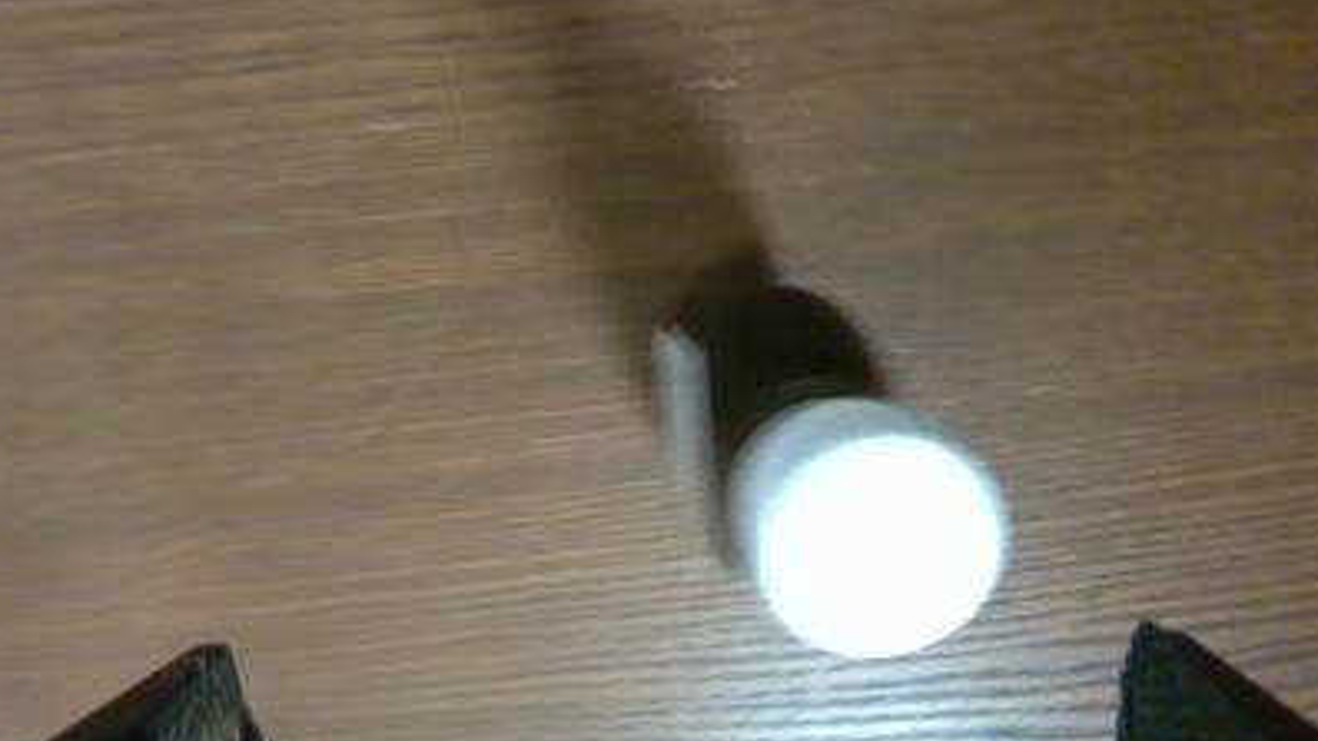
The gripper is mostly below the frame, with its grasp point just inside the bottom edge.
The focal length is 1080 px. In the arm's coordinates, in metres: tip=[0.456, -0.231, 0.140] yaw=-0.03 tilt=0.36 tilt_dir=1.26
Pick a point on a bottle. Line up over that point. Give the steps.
Bottle: at (861, 516)
Going straight down, the gripper lands at: (574, 413)
Gap right in the image ≈ 0.031 m
Gap up in the image ≈ 0.008 m, ignoring height (the point only appears below the landing spot because of the viewpoint)
Image right, in the arm's axes = (cos(yaw), sin(yaw)) = (cos(-0.03), sin(-0.03)) = (1.000, -0.030)
Image up, in the arm's axes = (-sin(yaw), cos(yaw)) = (0.030, 1.000)
Move = gap right × image right + gap up × image up = 0.031 × (1.000, -0.030) + 0.008 × (0.030, 1.000) = (0.031, 0.007) m
Goal = tip + move = (0.456, -0.231) + (0.031, 0.007) = (0.487, -0.224) m
Length of the move = √(0.031² + 0.007²) = 0.032 m
Lined up to begin with (within 0.02 m)? 0.032 ≥ 0.02, so no
